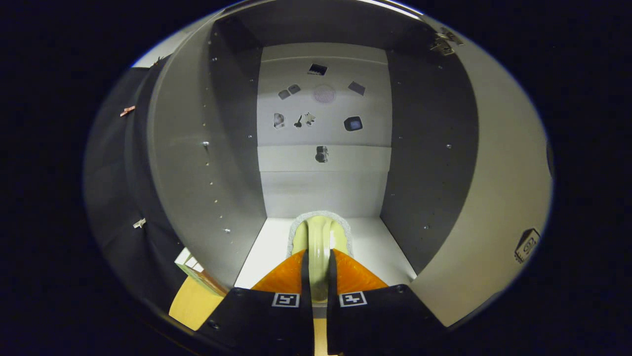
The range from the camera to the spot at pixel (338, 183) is 40.6 cm.
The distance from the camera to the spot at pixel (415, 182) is 27.8 cm.
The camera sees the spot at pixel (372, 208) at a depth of 43.5 cm.
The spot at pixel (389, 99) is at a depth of 32.6 cm.
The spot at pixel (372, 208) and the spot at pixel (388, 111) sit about 30.0 cm from each other.
